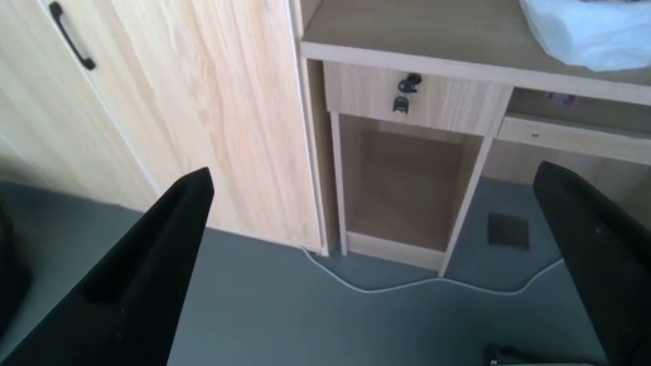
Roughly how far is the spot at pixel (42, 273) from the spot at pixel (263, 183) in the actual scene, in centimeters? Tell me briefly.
The Euclidean distance from the spot at pixel (42, 273) to the spot at pixel (263, 183) measures 68.7cm.

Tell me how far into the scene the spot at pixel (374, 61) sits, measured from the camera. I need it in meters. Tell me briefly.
From where the picture was taken, the spot at pixel (374, 61) is about 0.601m away.

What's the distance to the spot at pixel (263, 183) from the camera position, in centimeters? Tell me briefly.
The spot at pixel (263, 183) sits 88.3cm from the camera.

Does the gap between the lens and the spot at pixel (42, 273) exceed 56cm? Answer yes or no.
yes

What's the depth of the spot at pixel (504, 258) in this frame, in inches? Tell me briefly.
Relative to the camera, the spot at pixel (504, 258) sits at a depth of 41.8in.

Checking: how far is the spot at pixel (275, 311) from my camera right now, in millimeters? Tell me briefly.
From where the picture was taken, the spot at pixel (275, 311) is about 1010mm away.

